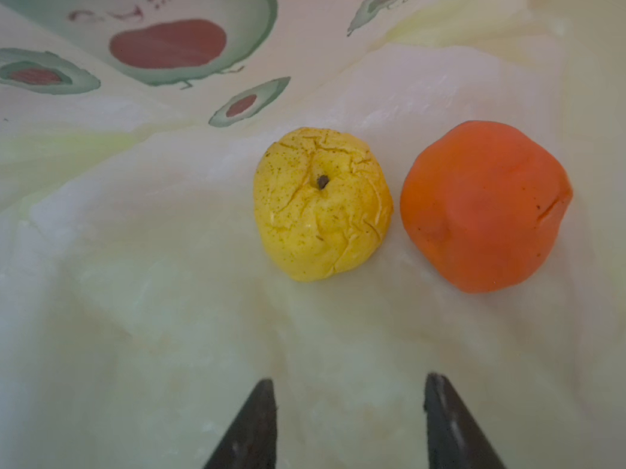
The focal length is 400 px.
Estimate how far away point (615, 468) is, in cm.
16.0
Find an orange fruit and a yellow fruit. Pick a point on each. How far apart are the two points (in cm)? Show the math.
Orange fruit: at (483, 206), depth ≈ 17.1 cm
Yellow fruit: at (323, 203), depth ≈ 18.5 cm
Gap in the image plane ≈ 6.9 cm
Depth gap = 18.5 - 17.1 = 1.4 cm
Distance = √(gap in the image plane² + depth gap²) = √(6.9² + 1.4²) = 7.0 cm
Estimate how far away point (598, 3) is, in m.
0.373
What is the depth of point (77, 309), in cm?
22.0
